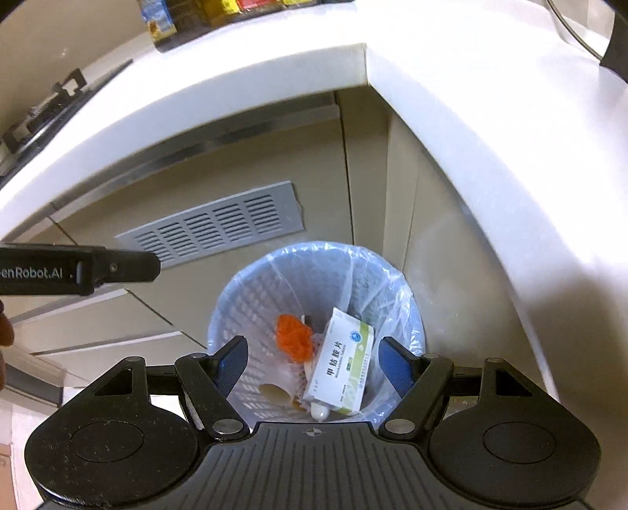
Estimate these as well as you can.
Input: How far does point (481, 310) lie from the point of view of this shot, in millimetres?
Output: 164 mm
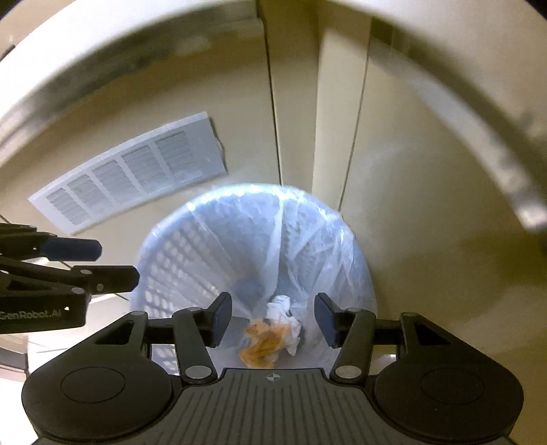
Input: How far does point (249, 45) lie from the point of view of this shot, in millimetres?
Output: 157 mm
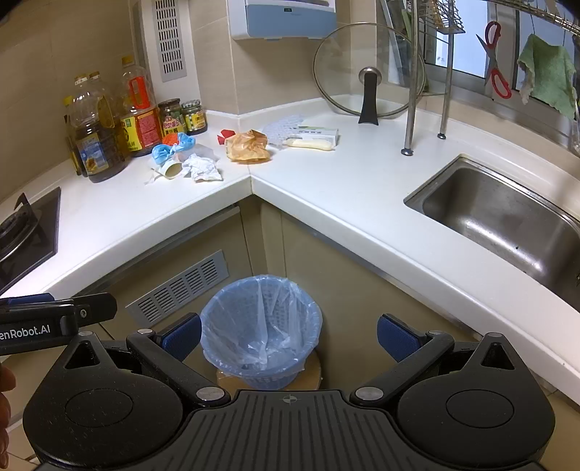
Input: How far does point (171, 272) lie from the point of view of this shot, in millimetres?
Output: 481 mm
